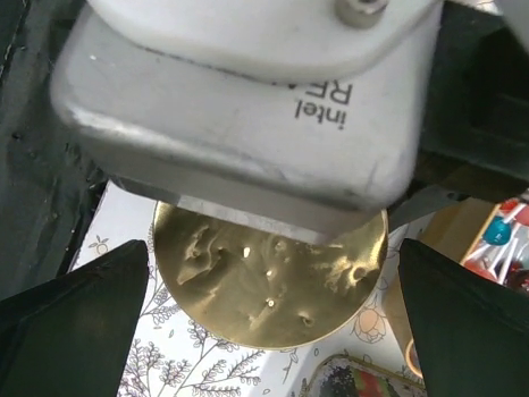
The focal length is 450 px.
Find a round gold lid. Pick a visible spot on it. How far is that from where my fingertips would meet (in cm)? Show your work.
Where the fingertips would meet: at (273, 250), depth: about 14.9 cm
Round gold lid: at (260, 289), depth: about 15.9 cm
Forward = object depth - fingertip depth = 15.9 - 14.9 = 1.0 cm
Right of the fingertips: about -0.5 cm
Down from the fingertips: about 1.5 cm
Straight-line distance = sqrt(forward^2 + right^2 + down^2) = sqrt(1.0^2 + (-0.5)^2 + 1.5^2) = 1.9 cm
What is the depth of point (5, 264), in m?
0.237
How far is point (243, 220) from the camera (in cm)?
6.3
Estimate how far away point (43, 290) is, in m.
0.099
